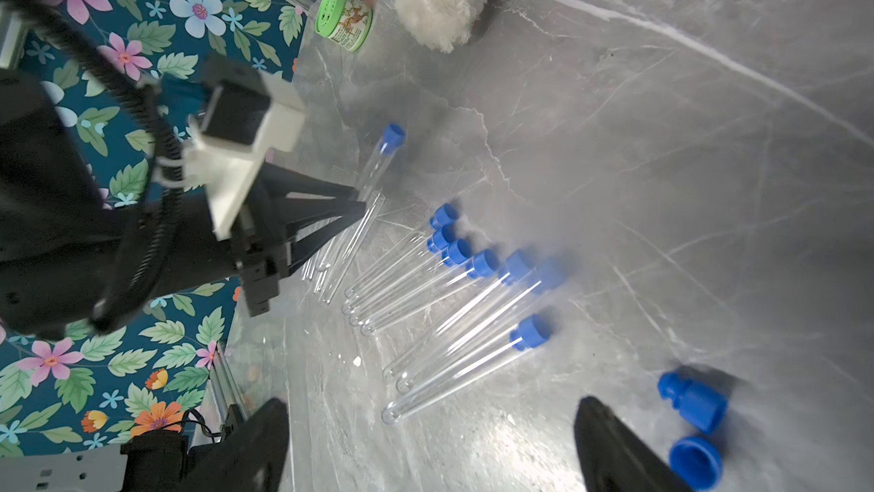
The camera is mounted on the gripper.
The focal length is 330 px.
Right now, the blue stopper at pixel (699, 402) is 11.6 cm from the gripper tips.
The along-axis distance from the fingertips to the test tube at pixel (477, 269) works out to 12.7 cm.
Seen from the wrist camera, the test tube at pixel (477, 269) is offset from the fingertips by 3.6 cm to the right.
